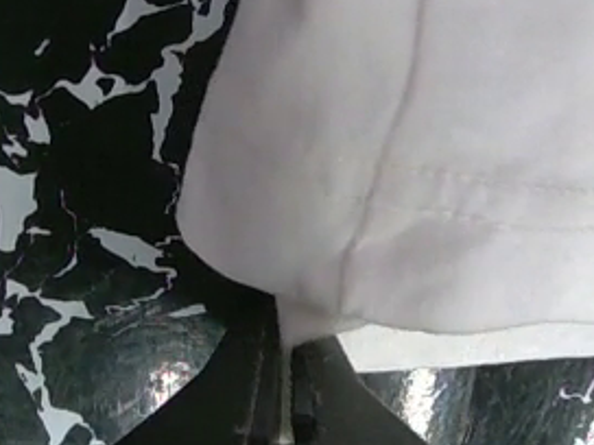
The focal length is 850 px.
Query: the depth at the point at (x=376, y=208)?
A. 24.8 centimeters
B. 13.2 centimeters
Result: B
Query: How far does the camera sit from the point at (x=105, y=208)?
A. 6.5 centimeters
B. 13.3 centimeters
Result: B
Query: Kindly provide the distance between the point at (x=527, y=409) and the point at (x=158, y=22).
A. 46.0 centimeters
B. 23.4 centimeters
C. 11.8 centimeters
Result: C
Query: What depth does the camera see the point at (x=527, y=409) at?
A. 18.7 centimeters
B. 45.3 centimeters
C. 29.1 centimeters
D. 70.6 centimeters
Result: A
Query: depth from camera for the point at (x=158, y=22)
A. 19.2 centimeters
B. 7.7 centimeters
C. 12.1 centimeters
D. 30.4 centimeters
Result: C
